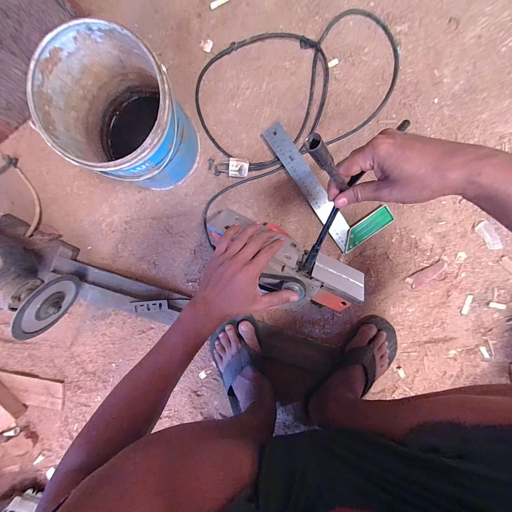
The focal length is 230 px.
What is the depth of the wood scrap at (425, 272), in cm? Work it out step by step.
Edge pixels: (408, 284), (446, 262)
Real span ≈ 9.5 cm
Span in pixels = √((446 - 408)² + (284 - 262)²) = 44 px
Distance from the camera = focal length · real span / span in pixels = 230 · 9.5 / 44 = 49.7 cm
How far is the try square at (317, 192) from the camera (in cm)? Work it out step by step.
Edge pixels: (276, 121), (363, 242)
Real span ≈ 30.6 cm
Span in pixels = √((363 - 276)² + (242 - 121)²) = 149 px
Distance from the camera = focal length · real span / span in pixels = 230 · 30.6 / 149 = 47.2 cm
